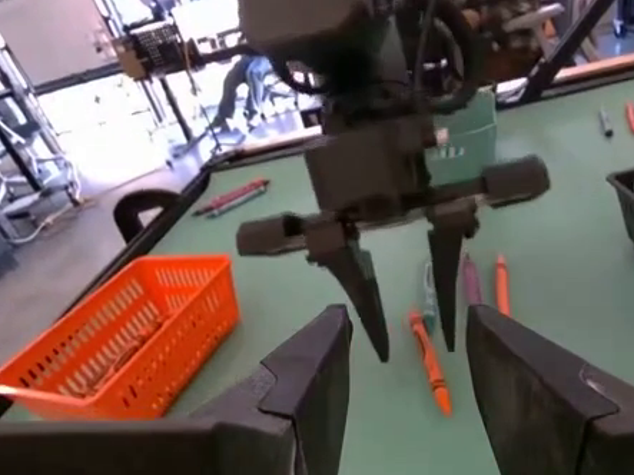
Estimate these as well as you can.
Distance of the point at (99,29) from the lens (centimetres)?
328 centimeters or so.
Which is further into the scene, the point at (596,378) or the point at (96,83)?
The point at (96,83).
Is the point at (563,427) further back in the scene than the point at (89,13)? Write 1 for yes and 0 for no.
0
